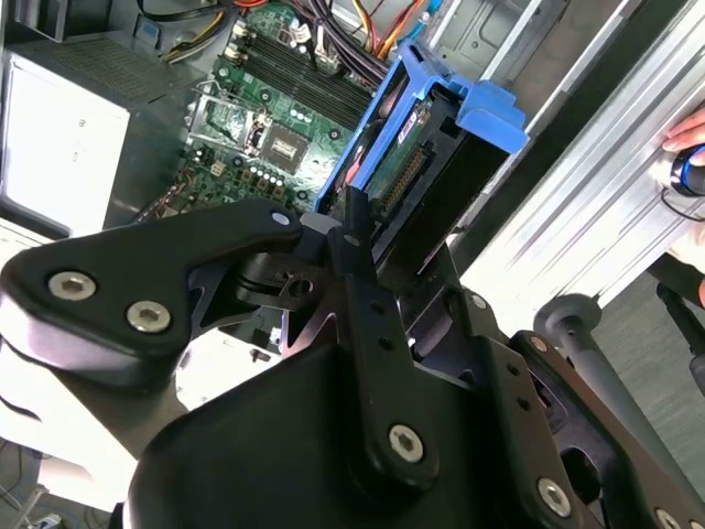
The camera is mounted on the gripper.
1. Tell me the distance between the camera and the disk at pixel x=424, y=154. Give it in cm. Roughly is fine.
About 13 cm
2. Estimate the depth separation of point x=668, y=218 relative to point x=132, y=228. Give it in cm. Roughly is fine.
About 39 cm
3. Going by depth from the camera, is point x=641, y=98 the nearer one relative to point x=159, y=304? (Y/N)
N
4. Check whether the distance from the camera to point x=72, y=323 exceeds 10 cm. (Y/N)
N
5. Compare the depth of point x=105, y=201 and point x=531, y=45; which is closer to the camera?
Point x=105, y=201
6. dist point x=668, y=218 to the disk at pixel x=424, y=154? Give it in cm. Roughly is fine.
About 47 cm
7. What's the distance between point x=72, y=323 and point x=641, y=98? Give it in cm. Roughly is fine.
About 50 cm
